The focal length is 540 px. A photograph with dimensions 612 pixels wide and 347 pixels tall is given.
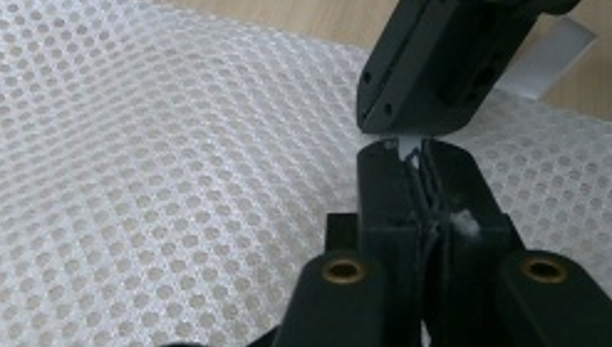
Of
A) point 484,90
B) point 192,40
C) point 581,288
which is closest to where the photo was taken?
point 581,288

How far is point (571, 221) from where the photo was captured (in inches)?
4.61

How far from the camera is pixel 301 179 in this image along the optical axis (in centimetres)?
12.4

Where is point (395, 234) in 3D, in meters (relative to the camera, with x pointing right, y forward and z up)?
(0.013, 0.076, -0.009)

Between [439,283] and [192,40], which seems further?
[192,40]

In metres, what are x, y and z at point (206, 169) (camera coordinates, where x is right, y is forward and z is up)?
(-0.022, 0.126, 0.001)

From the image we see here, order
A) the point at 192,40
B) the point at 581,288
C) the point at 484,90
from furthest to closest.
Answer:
the point at 192,40 > the point at 484,90 > the point at 581,288

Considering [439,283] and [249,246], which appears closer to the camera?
[439,283]

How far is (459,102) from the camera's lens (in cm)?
10.8

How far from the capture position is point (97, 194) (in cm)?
12.5

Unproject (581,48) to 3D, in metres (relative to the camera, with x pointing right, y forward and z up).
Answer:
(0.076, 0.139, 0.034)

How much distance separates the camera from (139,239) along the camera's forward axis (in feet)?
0.397

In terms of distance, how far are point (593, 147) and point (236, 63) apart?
0.091 meters

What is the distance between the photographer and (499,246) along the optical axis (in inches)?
2.84

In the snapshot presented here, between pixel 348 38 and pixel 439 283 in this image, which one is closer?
pixel 439 283

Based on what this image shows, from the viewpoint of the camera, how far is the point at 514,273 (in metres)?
0.066

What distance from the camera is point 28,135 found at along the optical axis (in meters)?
0.133

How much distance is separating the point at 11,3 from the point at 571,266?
0.486 ft

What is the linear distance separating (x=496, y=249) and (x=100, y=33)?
4.67 inches

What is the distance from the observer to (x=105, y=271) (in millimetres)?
118

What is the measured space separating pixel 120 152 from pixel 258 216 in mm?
37
